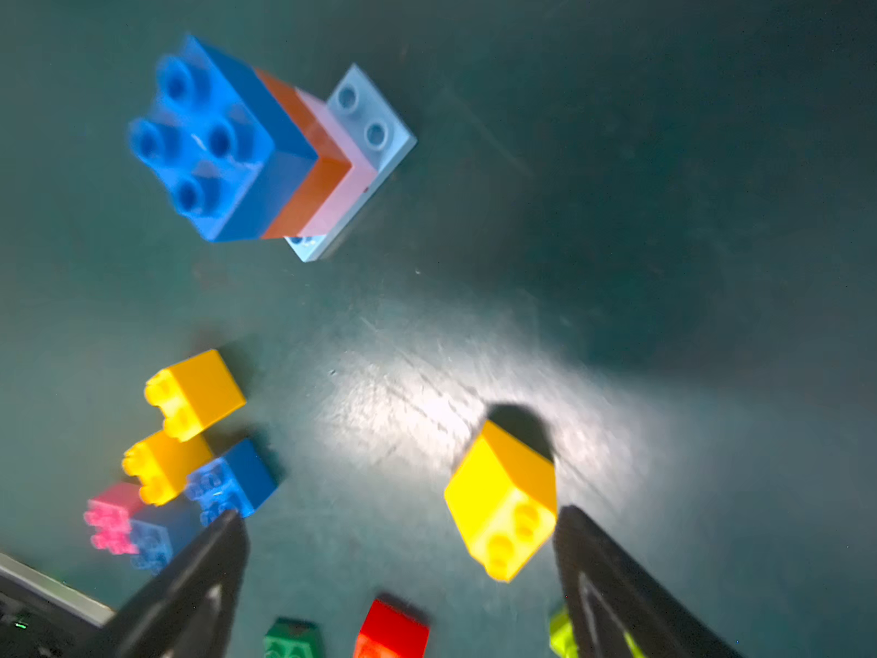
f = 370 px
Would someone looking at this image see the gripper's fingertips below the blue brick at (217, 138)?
Yes.

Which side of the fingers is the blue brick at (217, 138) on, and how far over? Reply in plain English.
Probably 4.3 cm to the left.

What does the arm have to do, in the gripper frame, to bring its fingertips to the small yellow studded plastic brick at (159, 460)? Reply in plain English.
In the end effector's own frame, reaching the small yellow studded plastic brick at (159, 460) takes a move of 12.3 cm to the left, 6.0 cm down and 8.2 cm forward.

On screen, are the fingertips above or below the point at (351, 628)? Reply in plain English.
In the shot, the fingertips are above the point at (351, 628).

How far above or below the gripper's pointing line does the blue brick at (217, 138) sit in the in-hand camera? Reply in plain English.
Move 8.6 cm up.

